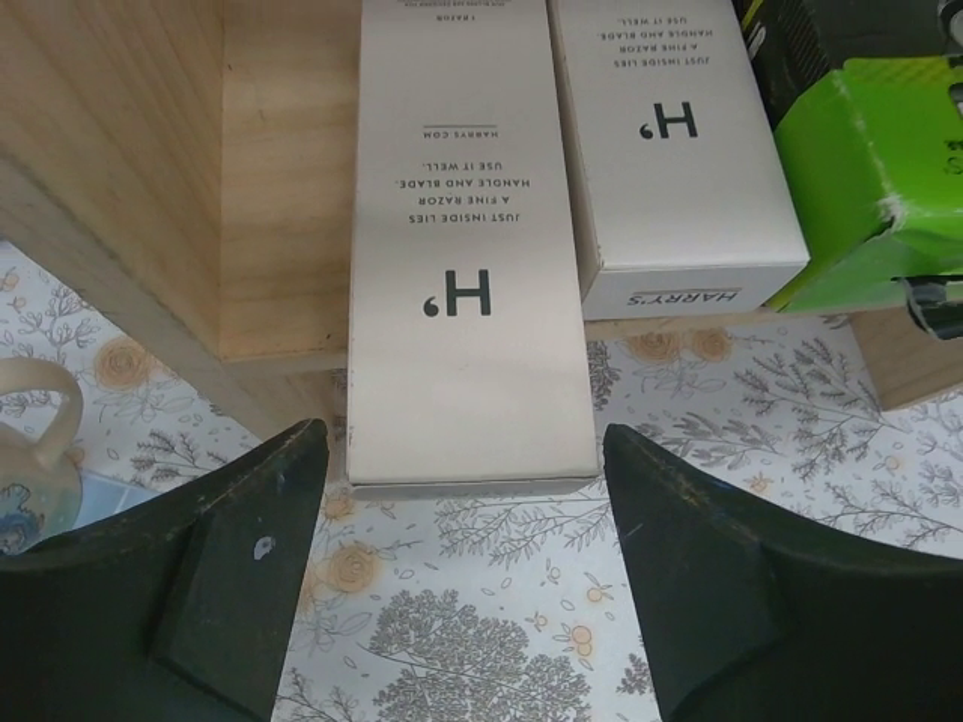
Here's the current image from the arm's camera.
From the camera's view, which side of the gripper is the cream mug on, left or right? left
Suppose a fan blew on the cream mug from the side that faces away from the centre of the picture. Which way would it get pushed, right or left? right
